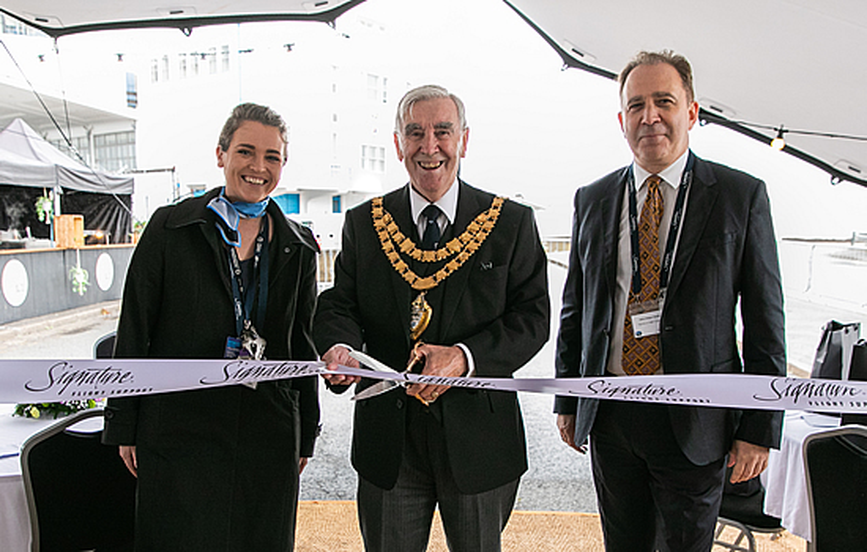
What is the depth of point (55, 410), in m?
2.36
